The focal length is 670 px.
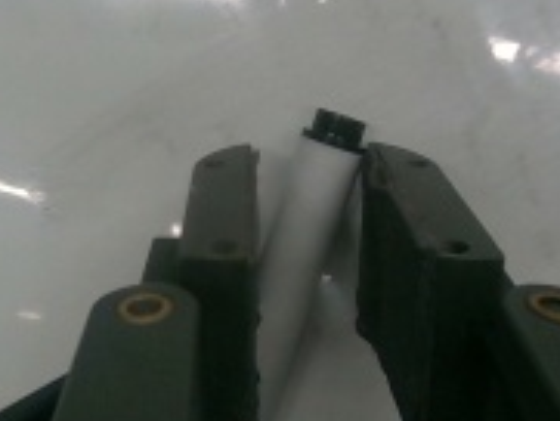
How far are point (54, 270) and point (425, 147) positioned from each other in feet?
0.224

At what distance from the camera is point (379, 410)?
0.117 metres

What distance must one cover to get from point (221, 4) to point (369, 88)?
2.8 centimetres

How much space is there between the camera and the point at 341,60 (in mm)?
110

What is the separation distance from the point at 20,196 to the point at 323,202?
58 millimetres

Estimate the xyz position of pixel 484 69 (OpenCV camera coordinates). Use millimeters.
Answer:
(33, -23, 109)

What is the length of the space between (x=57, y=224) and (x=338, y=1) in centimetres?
6.2

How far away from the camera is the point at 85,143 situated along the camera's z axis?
11.6 cm

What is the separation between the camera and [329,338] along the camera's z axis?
0.100 m

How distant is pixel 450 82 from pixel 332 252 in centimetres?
3.5

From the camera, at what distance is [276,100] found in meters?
0.112

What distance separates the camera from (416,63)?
10.9 centimetres

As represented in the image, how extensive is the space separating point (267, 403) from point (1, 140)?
6.4cm

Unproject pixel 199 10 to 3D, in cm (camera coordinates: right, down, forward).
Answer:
(-1.4, -3.4, 11.0)

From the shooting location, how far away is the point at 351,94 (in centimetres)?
11.1

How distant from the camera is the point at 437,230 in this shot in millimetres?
75

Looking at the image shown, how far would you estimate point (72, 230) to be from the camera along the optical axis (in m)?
0.118

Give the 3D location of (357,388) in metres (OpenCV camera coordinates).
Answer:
(0.012, 0.027, 0.105)
